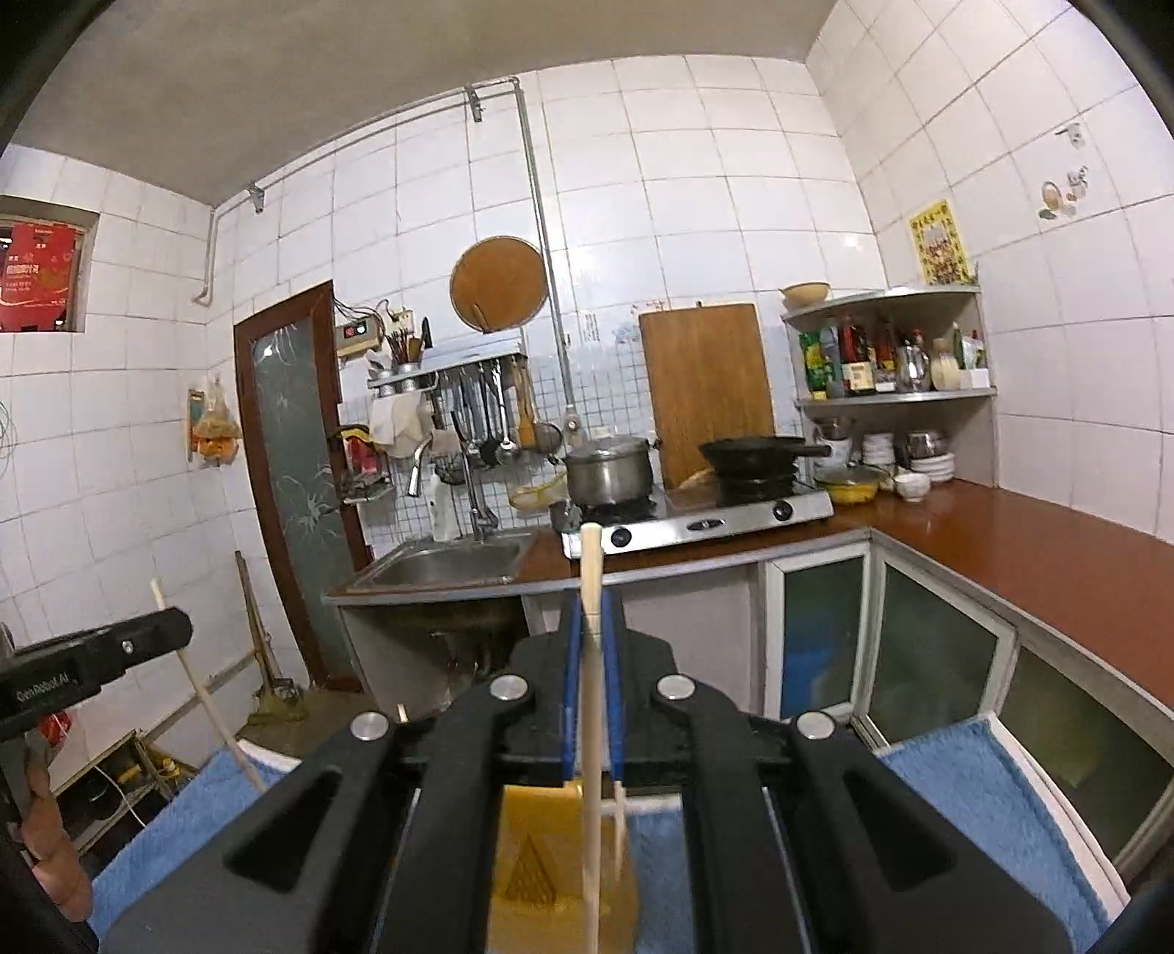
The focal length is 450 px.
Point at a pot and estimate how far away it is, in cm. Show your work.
Position in the image: (609, 472)
Endpoints: (567, 476), (650, 466)
Span in the image = sqrt((650 - 567)**2 + (476 - 466)**2) = 84 px
Physical span ~ 22.9 cm
Depth = focal length * physical span / span in the image = 450 * 22.9 / 84 = 122.7 cm
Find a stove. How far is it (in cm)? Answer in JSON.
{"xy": [706, 511], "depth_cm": 111.2}
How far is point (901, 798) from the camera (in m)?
0.04
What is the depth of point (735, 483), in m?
1.24
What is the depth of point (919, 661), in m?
0.80
